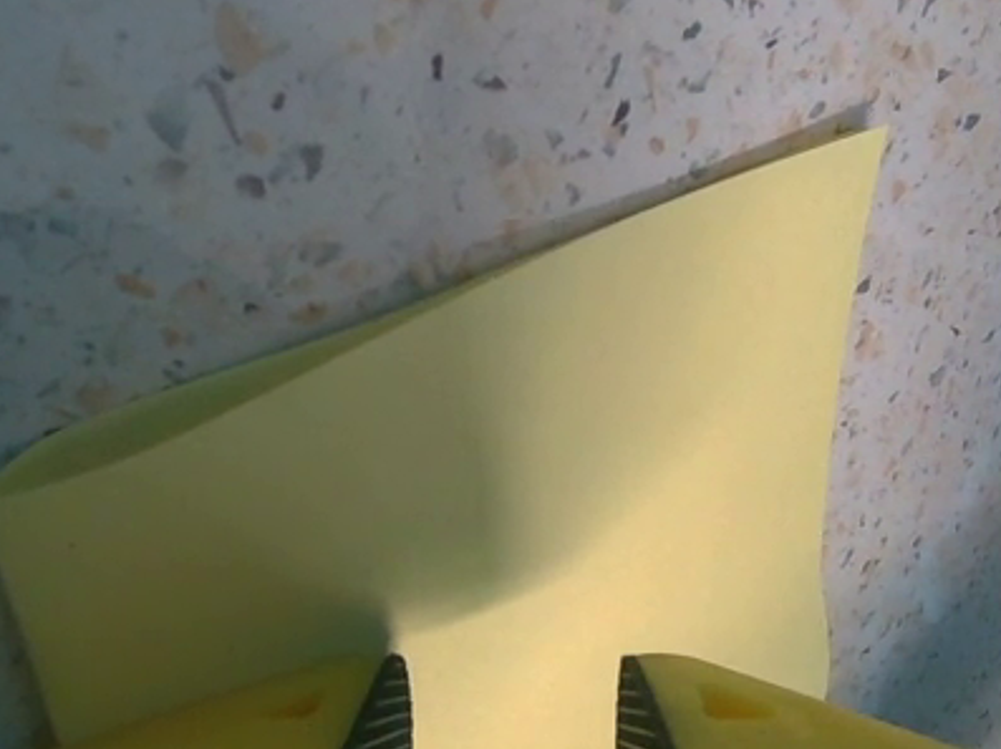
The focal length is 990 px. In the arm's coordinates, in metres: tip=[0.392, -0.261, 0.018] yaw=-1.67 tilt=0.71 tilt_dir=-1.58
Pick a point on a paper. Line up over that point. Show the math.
Paper: at (548, 472)
Spot straight below the gripper: (462, 660)
Gap right in the picture ≈ 0.010 m
Gap up in the picture ≈ 0.018 m
Picture right, in the arm's axes = (cos(yaw), sin(yaw)) = (cos(-1.67), sin(-1.67)) = (-0.099, -0.995)
Picture up, in the arm's axes = (-sin(yaw), cos(yaw)) = (0.995, -0.099)
Move = gap right * picture right + gap up * picture up = 0.010 * (-0.099, -0.995) + 0.018 * (0.995, -0.099) = (0.017, -0.012) m
New position = tip + move = (0.392, -0.261) + (0.017, -0.012) = (0.409, -0.273) m
Length of the move = sqrt(0.017^2 + (-0.012)^2) = 0.021 m
Lined up to begin with (within 0.02 m)? 0.021 >= 0.02, so no
